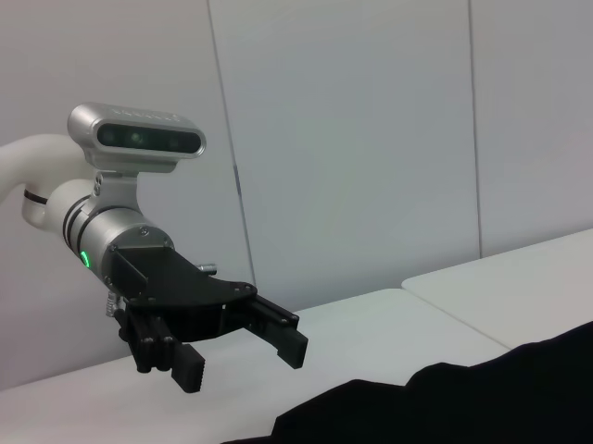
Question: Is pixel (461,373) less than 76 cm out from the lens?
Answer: Yes

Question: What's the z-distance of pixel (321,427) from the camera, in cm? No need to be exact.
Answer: 54 cm

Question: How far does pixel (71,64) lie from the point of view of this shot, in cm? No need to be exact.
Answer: 74 cm

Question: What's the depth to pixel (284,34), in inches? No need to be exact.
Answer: 31 in

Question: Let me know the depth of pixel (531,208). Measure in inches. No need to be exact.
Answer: 39 in

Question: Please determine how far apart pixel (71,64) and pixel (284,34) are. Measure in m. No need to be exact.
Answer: 0.29 m

